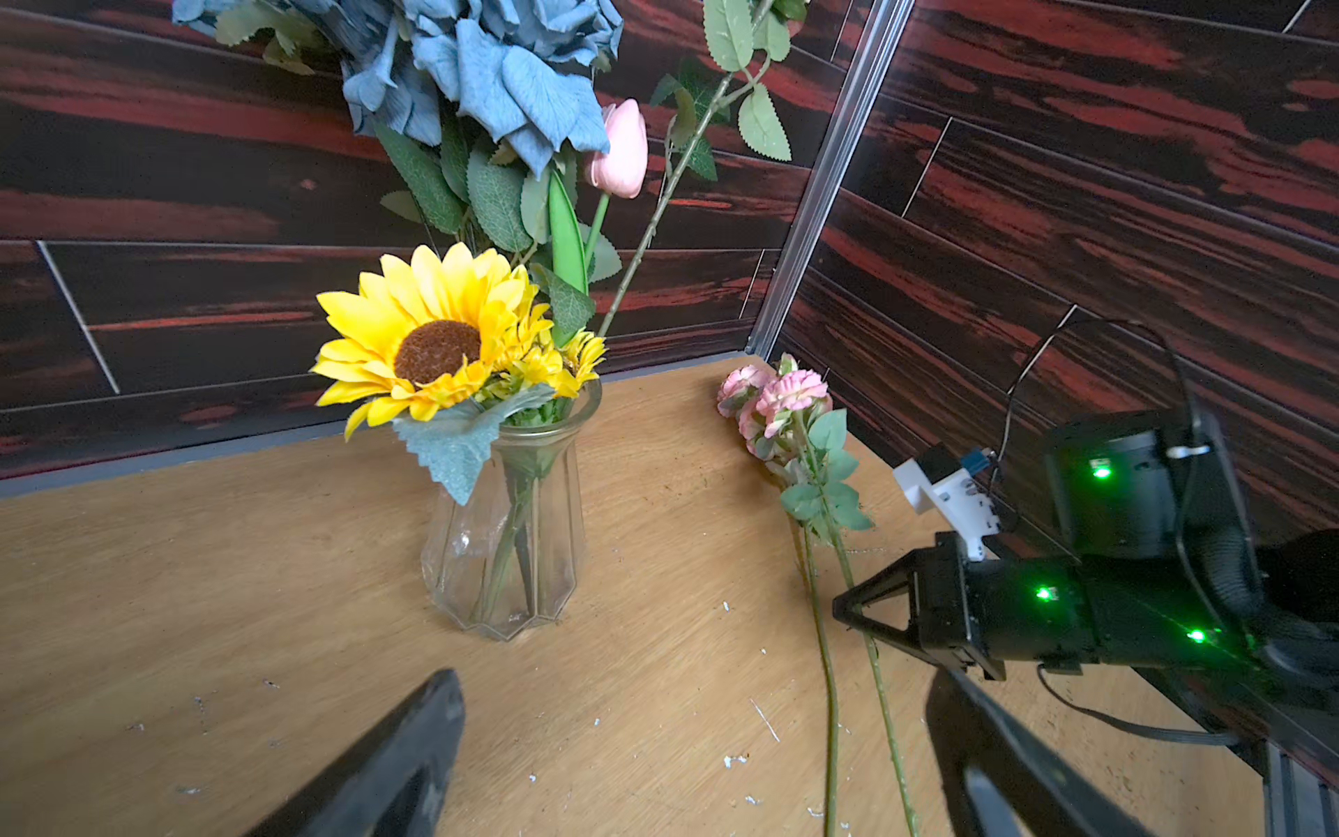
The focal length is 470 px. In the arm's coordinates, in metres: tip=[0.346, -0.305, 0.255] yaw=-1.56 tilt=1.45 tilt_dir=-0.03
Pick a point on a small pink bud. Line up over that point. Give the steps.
Small pink bud: pixel (621, 148)
Where the gripper would land: below the picture
Gap right in the picture ≈ -0.051 m
Gap up in the picture ≈ 0.230 m
Picture right, in the arm's axes = (cos(yaw), sin(yaw)) = (cos(-1.56), sin(-1.56)) = (0.011, -1.000)
Picture up, in the arm's axes = (-sin(yaw), cos(yaw)) = (1.000, 0.011)
Move = gap right * picture right + gap up * picture up = -0.051 * (0.011, -1.000) + 0.230 * (1.000, 0.011) = (0.229, 0.054) m
New position = tip + move = (0.346, -0.305) + (0.229, 0.054) = (0.575, -0.251) m
Distance to move = sqrt(0.229^2 + 0.054^2) = 0.235 m
Lined up to begin with (within 0.02 m)? 0.235 >= 0.02, so no
